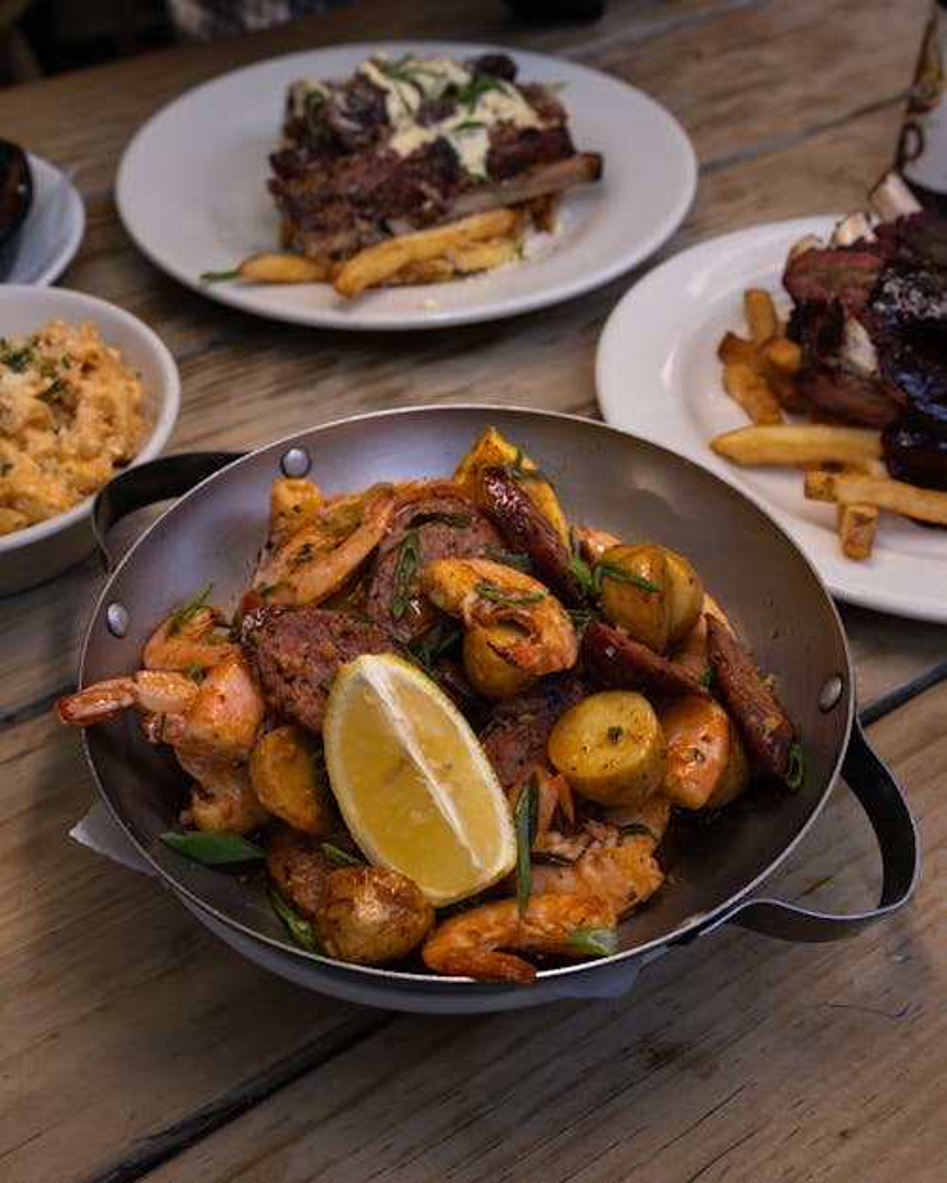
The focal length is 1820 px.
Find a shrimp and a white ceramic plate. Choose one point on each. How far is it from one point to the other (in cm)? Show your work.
Shrimp: at (521, 934), depth: about 51.5 cm
White ceramic plate: at (235, 207), depth: about 88.0 cm
Gap across the image: about 31.0 cm
Depth gap = 88.0 - 51.5 = 36.5 cm
Distance = sqrt(gap across the image^2 + depth gap^2) = sqrt(31.0^2 + 36.5^2) = 47.9 cm
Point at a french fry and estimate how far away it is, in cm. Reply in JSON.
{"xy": [421, 248], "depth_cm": 80.8}
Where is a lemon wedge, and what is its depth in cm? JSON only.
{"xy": [415, 780], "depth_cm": 52.7}
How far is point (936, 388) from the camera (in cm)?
69.0
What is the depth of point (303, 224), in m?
0.814
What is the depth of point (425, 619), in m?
0.578
